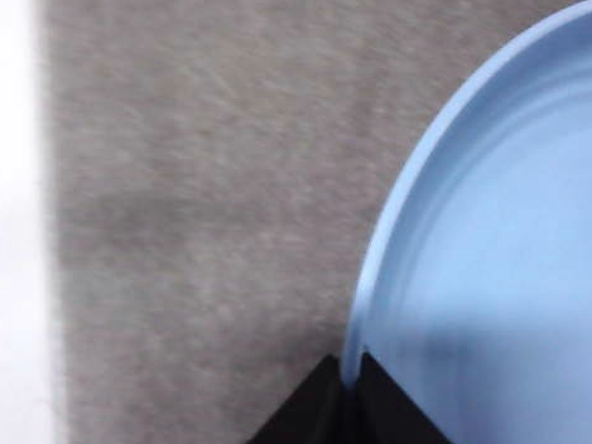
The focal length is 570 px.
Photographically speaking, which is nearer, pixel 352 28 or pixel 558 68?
pixel 558 68

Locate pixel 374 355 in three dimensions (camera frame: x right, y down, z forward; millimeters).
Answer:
(18, 30, 127)

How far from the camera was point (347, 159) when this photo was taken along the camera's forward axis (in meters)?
0.153

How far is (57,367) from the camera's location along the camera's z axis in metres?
0.137

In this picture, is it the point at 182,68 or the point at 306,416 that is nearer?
the point at 306,416

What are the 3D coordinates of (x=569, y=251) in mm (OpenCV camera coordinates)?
(73, 8, 147)

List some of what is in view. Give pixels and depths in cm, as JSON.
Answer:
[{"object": "plate", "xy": [563, 252], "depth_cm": 14.7}]

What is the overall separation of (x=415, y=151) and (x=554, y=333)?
7.0 centimetres

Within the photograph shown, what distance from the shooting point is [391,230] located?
0.113 meters

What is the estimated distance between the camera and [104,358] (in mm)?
139

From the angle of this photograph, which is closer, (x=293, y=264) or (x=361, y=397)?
(x=361, y=397)

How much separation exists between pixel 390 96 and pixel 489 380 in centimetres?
8.0

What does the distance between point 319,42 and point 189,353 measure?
8.8cm

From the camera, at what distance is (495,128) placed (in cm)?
13.5

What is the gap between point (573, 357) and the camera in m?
0.146

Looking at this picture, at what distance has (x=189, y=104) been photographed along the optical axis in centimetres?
14.8

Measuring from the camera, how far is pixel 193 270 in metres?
0.143
